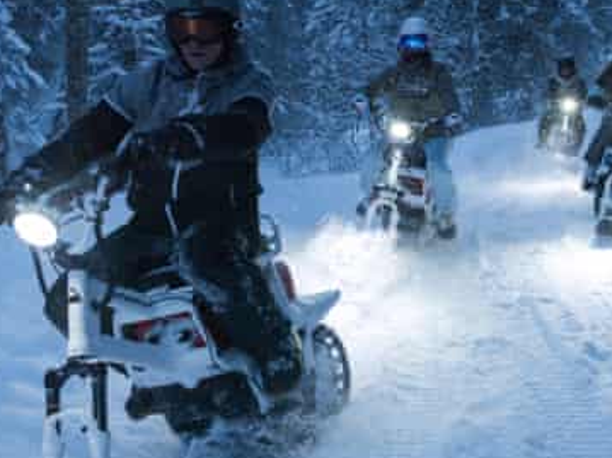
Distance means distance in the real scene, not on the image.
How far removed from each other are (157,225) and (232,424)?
3.33ft

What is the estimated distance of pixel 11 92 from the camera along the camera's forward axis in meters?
21.5

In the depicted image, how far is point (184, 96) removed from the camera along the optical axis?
353 centimetres

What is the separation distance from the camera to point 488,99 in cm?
2329

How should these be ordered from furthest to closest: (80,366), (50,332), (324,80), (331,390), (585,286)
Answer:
(324,80) > (585,286) > (50,332) > (331,390) > (80,366)

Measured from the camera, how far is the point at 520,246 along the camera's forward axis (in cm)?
809

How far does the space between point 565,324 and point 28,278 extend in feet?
14.2

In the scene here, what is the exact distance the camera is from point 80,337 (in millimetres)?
2578

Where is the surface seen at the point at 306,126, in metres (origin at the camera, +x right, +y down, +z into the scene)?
(0.08, -4.00, 29.09)

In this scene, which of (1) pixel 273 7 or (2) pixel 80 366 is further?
(1) pixel 273 7

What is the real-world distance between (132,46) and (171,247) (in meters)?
17.3

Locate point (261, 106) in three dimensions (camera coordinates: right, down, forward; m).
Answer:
(-0.19, -0.55, 3.37)

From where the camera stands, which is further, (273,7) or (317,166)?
(317,166)

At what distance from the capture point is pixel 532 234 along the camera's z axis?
28.4ft

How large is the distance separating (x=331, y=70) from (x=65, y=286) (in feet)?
83.6

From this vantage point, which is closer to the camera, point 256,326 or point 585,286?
point 256,326

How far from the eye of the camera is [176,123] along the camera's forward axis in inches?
105

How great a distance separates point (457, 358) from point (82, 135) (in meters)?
2.87

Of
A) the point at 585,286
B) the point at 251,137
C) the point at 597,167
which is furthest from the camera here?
the point at 597,167

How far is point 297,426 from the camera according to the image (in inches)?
150

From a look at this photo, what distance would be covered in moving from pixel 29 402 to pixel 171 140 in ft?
7.69

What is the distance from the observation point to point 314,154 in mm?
31560

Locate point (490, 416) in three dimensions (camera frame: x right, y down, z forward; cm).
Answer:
(106, 107, 404)
